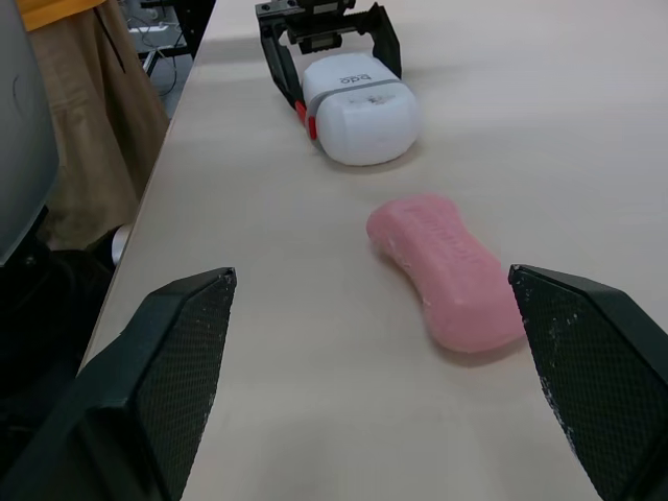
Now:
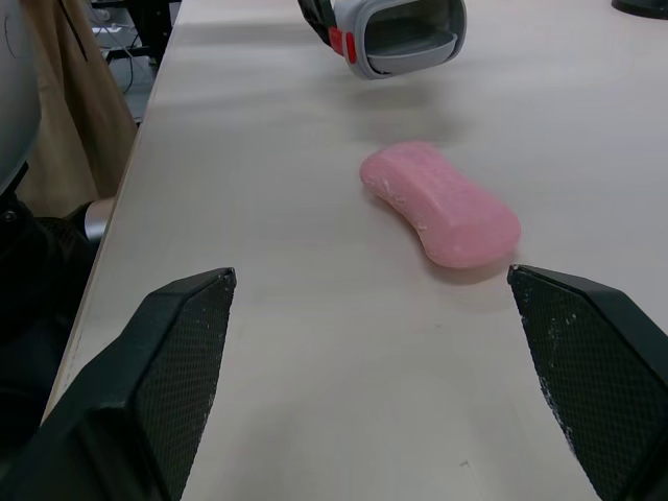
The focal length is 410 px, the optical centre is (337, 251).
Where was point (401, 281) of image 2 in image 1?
[400, 359]
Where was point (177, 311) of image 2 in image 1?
on the gripper
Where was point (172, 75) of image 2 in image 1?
[194, 99]
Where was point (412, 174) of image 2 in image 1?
[419, 237]
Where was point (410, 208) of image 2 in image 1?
[415, 276]
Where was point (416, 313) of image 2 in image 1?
[413, 402]
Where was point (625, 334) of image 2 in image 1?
on the gripper
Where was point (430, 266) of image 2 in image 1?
[434, 342]
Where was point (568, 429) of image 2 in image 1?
on the gripper
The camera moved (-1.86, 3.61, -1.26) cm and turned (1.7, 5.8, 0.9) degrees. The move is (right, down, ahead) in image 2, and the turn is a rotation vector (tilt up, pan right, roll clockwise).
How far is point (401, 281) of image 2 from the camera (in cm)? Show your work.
Match in image 1: (400, 359)
Lens distortion: small
Without the rotation = (400, 359) rotated by (-1.7, -5.8, -0.9) degrees = (360, 370)
Parallax in y = 370 − 281 = 89 px
Pixels from centre = 370 − 251 = 119 px
Depth = (focal length × move down − pixels from centre × move ahead) / parallax = (410 × 3.61 − 119 × (-1.26)) / 89 = (1480.1 − (-149.94)) / 89 = 1630.04 / 89 = 18.3 cm
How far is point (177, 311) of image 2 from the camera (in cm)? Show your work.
Match in image 1: it moves with the camera, so can't triangulate
Estimated depth ≈ 7.0 cm
